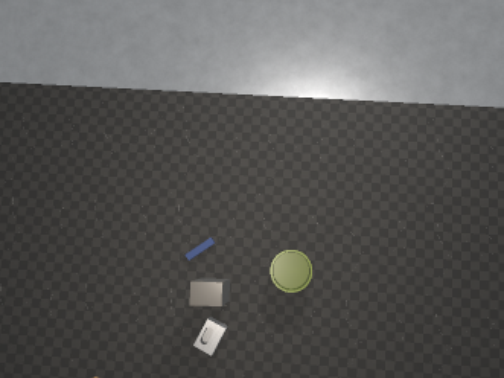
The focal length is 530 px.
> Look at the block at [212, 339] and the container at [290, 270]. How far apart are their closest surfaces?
about 0.14 meters
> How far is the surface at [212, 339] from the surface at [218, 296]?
about 0.14 meters
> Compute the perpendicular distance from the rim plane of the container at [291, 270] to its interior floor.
about 0.06 meters
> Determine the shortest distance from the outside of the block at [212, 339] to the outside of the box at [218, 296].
about 0.03 meters
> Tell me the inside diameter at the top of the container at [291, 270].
about 0.08 meters
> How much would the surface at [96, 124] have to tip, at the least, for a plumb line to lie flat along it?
about 90 degrees
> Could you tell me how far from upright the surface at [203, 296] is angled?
about 90 degrees
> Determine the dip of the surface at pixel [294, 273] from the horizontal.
about 0 degrees
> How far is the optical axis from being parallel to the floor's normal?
about 8 degrees
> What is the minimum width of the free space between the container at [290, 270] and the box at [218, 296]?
about 0.09 meters
